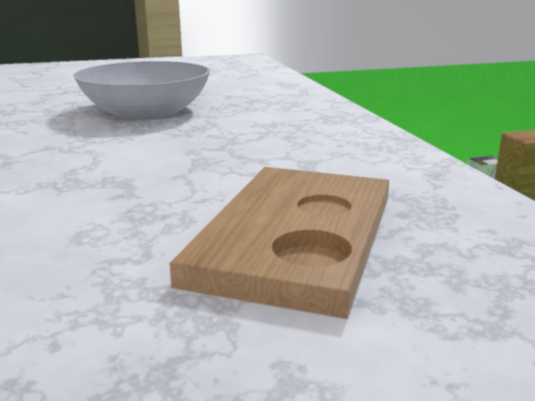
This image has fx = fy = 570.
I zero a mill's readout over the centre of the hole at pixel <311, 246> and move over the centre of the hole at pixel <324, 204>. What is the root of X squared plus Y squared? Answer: 2 inches.
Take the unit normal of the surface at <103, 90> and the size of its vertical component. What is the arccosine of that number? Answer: 68 degrees.
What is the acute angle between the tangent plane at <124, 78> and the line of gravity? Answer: 32 degrees.
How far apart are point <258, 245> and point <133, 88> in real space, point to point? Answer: 11 inches.
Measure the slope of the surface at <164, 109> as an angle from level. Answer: 42 degrees.
